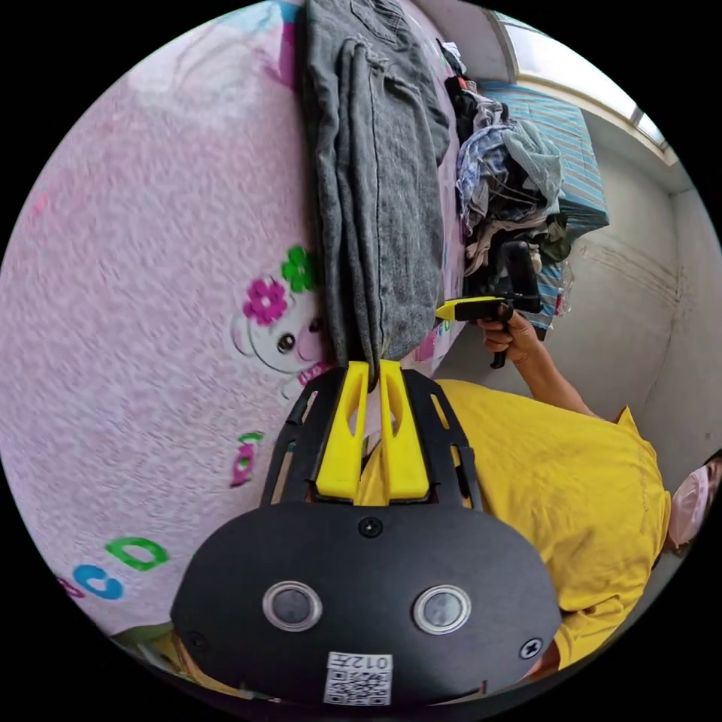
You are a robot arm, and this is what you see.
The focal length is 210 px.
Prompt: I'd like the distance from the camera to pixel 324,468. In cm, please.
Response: 6.8 centimeters

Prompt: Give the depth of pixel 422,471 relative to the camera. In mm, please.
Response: 66 millimeters

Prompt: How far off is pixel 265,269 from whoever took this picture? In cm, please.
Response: 10.8 centimeters

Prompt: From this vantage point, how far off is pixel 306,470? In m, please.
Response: 0.066 meters

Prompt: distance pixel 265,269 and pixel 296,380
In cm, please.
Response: 8.2 centimeters

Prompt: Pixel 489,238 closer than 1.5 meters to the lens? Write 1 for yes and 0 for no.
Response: 1

